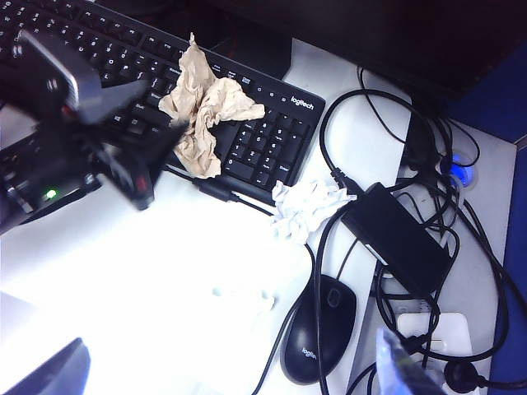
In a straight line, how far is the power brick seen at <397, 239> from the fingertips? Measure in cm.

36.8 cm

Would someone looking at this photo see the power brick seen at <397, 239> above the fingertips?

Yes

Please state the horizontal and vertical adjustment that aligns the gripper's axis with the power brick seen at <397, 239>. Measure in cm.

Right: 15.0 cm, down: 18.4 cm

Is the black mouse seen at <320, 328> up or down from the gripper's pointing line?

Down

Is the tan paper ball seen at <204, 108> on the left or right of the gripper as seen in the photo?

Left

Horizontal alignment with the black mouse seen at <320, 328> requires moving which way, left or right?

Right

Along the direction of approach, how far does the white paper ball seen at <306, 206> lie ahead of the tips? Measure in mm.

281 mm

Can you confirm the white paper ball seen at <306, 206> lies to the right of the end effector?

Yes

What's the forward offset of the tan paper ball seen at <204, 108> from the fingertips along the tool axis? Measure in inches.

13.0 in

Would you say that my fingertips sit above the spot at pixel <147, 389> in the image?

Yes

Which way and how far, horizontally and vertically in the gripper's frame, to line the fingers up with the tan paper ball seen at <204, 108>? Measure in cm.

Left: 6.7 cm, down: 4.9 cm

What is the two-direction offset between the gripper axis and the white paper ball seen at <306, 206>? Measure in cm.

Right: 4.5 cm, down: 14.2 cm

